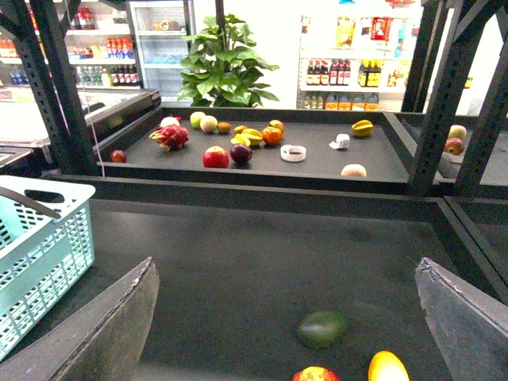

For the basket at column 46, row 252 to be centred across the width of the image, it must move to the right.
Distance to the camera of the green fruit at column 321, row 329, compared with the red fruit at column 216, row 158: closer.
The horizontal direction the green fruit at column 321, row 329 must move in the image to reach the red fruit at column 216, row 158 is left.
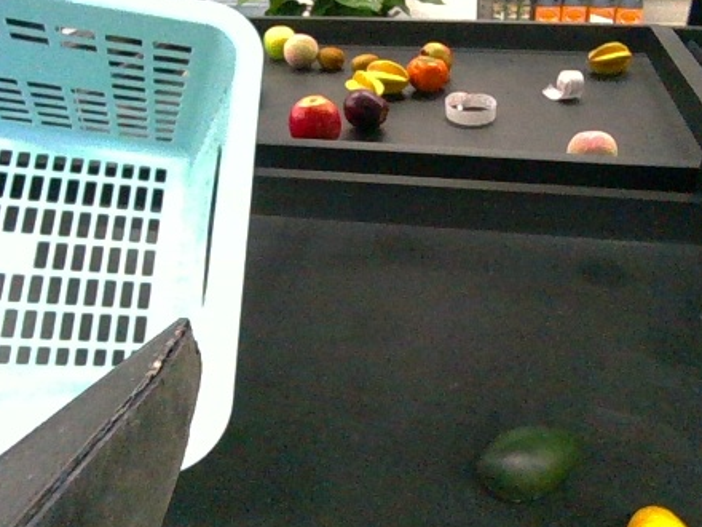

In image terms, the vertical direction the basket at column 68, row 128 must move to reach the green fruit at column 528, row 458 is down.
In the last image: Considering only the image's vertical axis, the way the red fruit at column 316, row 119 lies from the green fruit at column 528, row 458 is up.
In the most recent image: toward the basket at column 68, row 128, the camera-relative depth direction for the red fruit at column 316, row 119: closer
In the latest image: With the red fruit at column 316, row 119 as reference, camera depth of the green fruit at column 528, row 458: closer.
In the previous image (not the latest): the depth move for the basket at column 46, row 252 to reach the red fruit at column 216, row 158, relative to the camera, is farther
